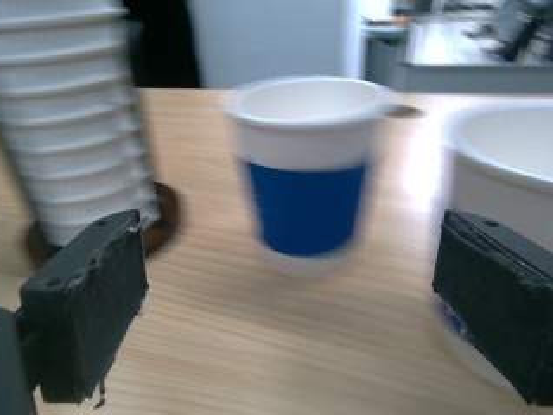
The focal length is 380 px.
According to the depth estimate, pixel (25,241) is 23.0 cm from the camera.
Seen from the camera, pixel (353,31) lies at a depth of 185.8 cm.
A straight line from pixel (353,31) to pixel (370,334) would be 194.8 cm long.
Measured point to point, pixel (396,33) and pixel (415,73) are 69.4 cm apart.
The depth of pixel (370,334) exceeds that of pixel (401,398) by 2.7 cm.
